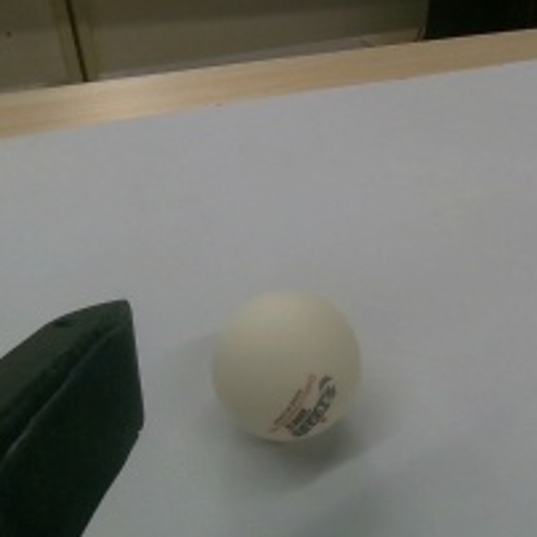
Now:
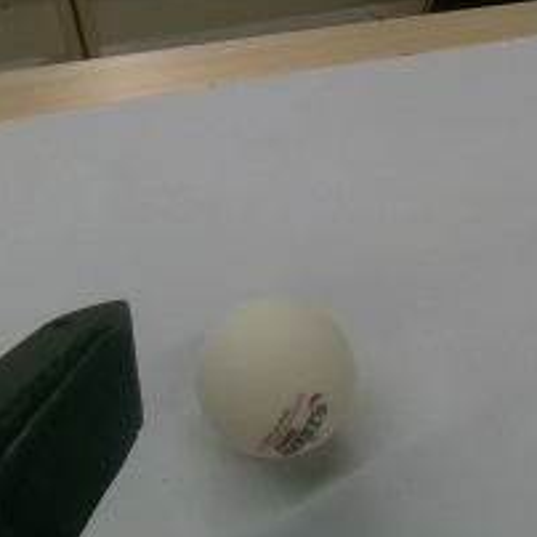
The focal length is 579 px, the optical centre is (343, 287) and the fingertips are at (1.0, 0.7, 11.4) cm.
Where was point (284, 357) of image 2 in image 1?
[296, 343]
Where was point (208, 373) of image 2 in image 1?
[224, 361]
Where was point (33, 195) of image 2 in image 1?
[44, 204]
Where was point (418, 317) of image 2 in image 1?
[419, 318]
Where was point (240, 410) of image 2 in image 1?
[254, 394]
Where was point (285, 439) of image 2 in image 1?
[297, 420]
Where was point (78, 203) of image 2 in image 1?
[87, 212]
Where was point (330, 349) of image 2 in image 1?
[339, 338]
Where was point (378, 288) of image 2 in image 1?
[380, 291]
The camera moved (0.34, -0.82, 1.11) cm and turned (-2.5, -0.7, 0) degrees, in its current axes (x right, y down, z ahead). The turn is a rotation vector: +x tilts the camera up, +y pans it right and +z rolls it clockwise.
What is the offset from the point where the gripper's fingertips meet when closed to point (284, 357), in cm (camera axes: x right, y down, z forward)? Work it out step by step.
Same point in image 1: (296, 343)
Lens distortion: small
With the camera's turn undone = (296, 343) rotated by (2.5, 0.7, 0) degrees = (303, 318)
Disparity in y = 318 - 357 = -39 px
Pixels from centre = 318 - 287 = 31 px
Depth = (focal length * move down - pixels from centre * move ahead) / disparity = (579 * (-0.82) - 31 * 1.11) / (-39) = (-474.78 - 34.41) / (-39) = -509.19 / (-39) = 13.1 cm
Right of the camera = (x - centre x) * depth / focal length = (284 - 343) * 13.1 / 579 = -1.3 cm
Down from the camera = (y - centre y) * depth / focal length = (357 - 287) * 13.1 / 579 = 1.6 cm
From the fingertips = (right, down, depth) - fingertips = (-1.3, 1.6, 13.1) - (1.0, 0.7, 11.4) = (-2.3, 0.9, 1.7) cm
Between the fingers? maybe
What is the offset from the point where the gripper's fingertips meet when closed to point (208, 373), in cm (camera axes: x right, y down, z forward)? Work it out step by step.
Same point in image 1: (224, 361)
Lens distortion: small
With the camera's turn undone = (224, 361) rotated by (2.5, 0.7, 0) degrees = (232, 335)
Disparity in y = 335 - 373 = -38 px
Pixels from centre = 335 - 287 = 48 px
Depth = (focal length * move down - pixels from centre * move ahead) / disparity = (579 * (-0.82) - 48 * 1.11) / (-38) = (-474.78 - 53.28) / (-38) = -528.06 / (-38) = 13.9 cm
Right of the camera = (x - centre x) * depth / focal length = (208 - 343) * 13.9 / 579 = -3.2 cm
Down from the camera = (y - centre y) * depth / focal length = (373 - 287) * 13.9 / 579 = 2.1 cm
From the fingertips = (right, down, depth) - fingertips = (-3.2, 2.1, 13.9) - (1.0, 0.7, 11.4) = (-4.2, 1.4, 2.5) cm
Between the fingers? no
